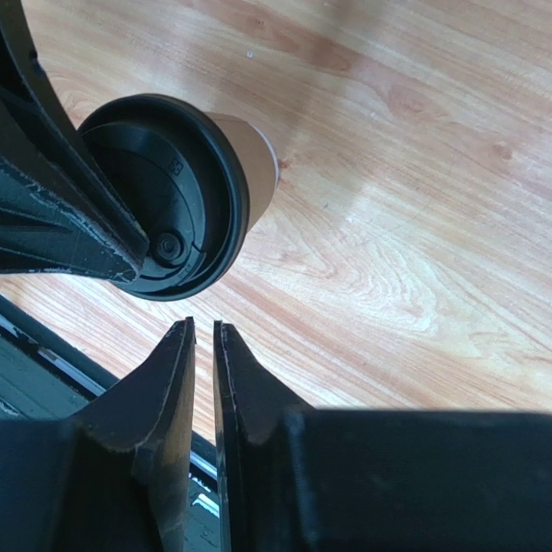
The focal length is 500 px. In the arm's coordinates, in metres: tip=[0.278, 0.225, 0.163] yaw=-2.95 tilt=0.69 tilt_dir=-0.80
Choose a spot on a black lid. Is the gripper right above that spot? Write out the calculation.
Black lid: at (160, 148)
Going straight down, the gripper lands at: (314, 226)
Offset right in the picture ≈ -0.036 m
Offset up in the picture ≈ 0.050 m
Picture right, in the arm's axes = (cos(yaw), sin(yaw)) = (cos(-2.95), sin(-2.95)) = (-0.982, -0.190)
Picture up, in the arm's axes = (-sin(yaw), cos(yaw)) = (0.190, -0.982)
Move = offset right × picture right + offset up × picture up = -0.036 × (-0.982, -0.190) + 0.050 × (0.190, -0.982) = (0.045, -0.042) m
Goal = tip + move = (0.278, 0.225) + (0.045, -0.042) = (0.323, 0.183) m
Length of the move = √(0.045² + (-0.042)²) = 0.062 m
Lined up (within 0.02 m)? 0.062 ≥ 0.02, so no
